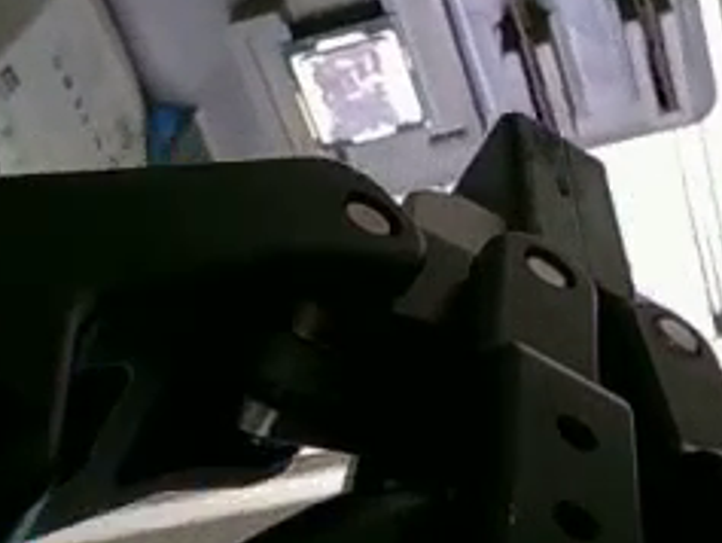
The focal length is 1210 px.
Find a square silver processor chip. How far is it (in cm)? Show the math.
Position in the image: (354, 74)
Endpoints: (304, 102), (412, 71)
Size in pixels = √((412 - 304)² + (102 - 71)²) = 112 px
True size ≈ 3.5 cm
Depth = focal length · true size / size in pixels = 1210 · 3.5 / 112 = 37.8 cm
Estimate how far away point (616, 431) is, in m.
0.09
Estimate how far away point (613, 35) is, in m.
0.36
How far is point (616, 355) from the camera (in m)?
0.12
